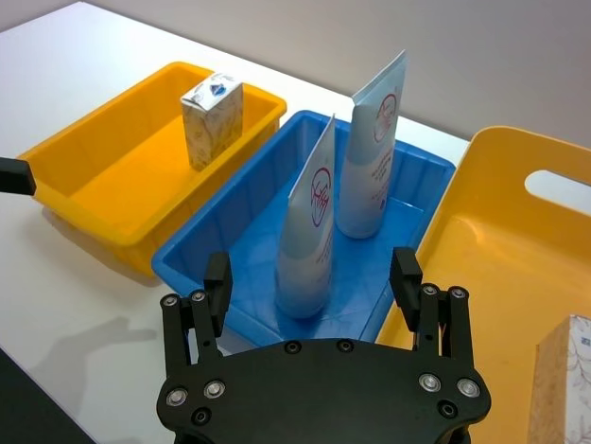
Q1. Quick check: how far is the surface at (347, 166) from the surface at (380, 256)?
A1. 11.7 centimetres

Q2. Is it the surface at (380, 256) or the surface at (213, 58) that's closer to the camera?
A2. the surface at (380, 256)

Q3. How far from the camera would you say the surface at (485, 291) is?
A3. 34.3 centimetres

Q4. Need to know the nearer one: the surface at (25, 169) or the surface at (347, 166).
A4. the surface at (25, 169)

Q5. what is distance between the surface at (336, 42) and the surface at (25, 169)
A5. 41.3 centimetres

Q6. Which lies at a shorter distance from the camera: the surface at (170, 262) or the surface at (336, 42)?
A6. the surface at (170, 262)

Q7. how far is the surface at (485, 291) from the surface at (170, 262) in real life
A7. 28.1 centimetres

